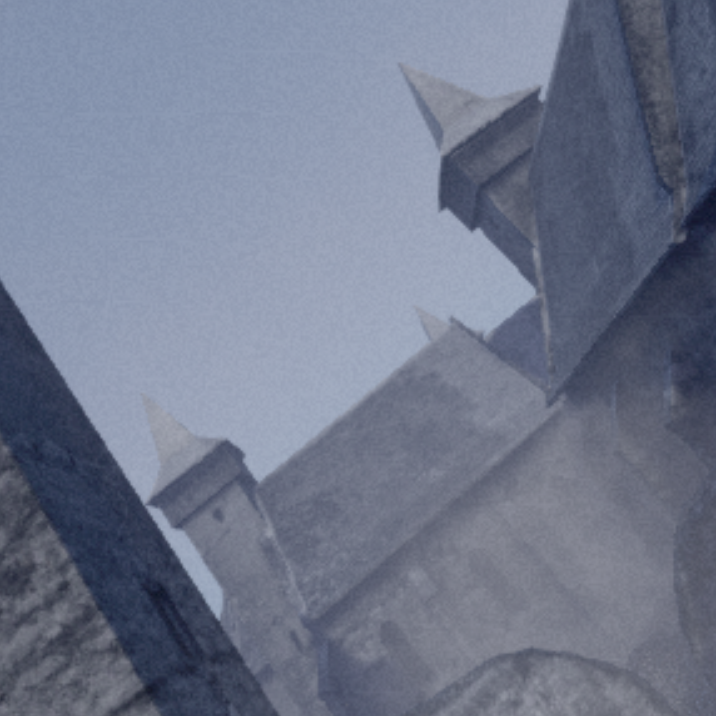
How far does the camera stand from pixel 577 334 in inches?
867

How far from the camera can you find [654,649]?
79.0 ft

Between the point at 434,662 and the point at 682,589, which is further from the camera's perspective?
the point at 434,662

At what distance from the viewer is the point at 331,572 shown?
33646 mm

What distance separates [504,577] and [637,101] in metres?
22.7

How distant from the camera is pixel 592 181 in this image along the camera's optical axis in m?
18.6

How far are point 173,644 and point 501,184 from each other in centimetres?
2222

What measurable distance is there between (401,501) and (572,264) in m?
15.6

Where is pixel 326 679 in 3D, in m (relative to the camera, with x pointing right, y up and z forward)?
(-1.25, -11.34, 31.57)

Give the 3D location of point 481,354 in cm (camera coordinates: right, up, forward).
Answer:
(560, 50, 3750)

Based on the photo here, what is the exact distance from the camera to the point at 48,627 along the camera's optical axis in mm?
6768

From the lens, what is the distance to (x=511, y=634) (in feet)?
106

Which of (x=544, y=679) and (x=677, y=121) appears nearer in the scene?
(x=677, y=121)

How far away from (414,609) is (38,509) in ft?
89.9

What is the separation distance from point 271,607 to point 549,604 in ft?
37.0

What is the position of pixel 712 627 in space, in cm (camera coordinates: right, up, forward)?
(528, -387, 1320)

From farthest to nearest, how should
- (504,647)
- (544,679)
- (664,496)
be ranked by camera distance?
(504,647) → (664,496) → (544,679)

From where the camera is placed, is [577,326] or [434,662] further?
[434,662]

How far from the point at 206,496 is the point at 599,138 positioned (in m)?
25.1

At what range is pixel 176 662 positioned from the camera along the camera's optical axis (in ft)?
25.2

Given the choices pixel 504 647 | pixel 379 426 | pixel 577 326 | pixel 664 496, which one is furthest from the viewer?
pixel 379 426

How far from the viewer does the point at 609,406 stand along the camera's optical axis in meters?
23.3

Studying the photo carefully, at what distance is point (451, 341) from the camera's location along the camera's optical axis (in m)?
38.8
